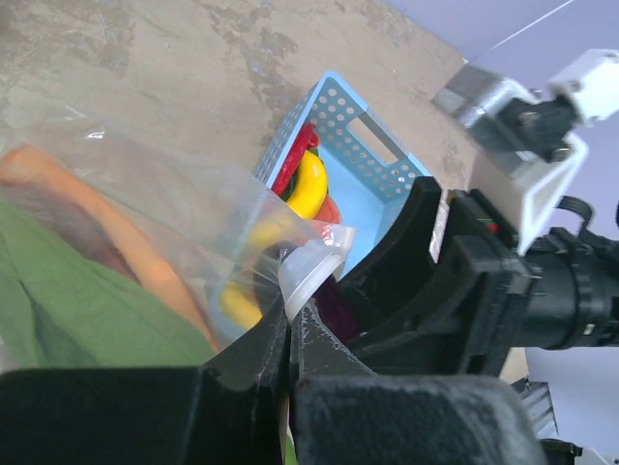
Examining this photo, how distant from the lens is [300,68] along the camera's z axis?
493mm

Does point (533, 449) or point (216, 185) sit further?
point (216, 185)

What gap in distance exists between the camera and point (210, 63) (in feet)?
1.322

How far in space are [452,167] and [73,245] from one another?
62.4 centimetres

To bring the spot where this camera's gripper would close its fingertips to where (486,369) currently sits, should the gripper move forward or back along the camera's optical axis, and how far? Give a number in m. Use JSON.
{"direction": "forward", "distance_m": 0.020}

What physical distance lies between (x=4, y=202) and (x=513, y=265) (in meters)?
0.329

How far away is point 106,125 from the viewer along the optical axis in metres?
0.321

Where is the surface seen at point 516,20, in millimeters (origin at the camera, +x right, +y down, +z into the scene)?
(425, -450, 779)

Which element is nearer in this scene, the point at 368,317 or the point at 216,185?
the point at 368,317

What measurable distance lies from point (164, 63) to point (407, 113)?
16.28 inches

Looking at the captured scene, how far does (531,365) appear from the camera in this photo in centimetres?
76.6

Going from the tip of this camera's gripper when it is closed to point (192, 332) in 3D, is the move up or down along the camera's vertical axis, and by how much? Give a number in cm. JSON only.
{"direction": "down", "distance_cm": 4.9}

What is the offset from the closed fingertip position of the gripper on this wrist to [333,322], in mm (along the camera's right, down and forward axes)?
(19, 22, 59)

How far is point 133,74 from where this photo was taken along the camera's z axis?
34.6cm

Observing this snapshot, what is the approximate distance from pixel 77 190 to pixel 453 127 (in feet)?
2.188

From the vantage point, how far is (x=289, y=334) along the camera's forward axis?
102 millimetres

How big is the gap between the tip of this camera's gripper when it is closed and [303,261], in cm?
1.8

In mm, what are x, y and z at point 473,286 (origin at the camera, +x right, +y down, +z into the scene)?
(61, 19, 145)

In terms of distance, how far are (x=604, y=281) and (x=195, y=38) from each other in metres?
0.416

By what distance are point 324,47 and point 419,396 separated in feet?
1.892

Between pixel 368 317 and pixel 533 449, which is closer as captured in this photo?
pixel 533 449

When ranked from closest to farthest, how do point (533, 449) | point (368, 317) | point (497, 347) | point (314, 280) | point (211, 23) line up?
point (533, 449)
point (314, 280)
point (497, 347)
point (368, 317)
point (211, 23)

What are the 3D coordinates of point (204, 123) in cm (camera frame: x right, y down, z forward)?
(-11.2, -11.4, 38.3)

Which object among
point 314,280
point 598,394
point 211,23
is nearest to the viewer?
point 314,280

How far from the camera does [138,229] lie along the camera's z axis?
1.007 feet

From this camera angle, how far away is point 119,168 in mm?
328

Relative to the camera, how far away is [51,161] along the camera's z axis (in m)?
0.296
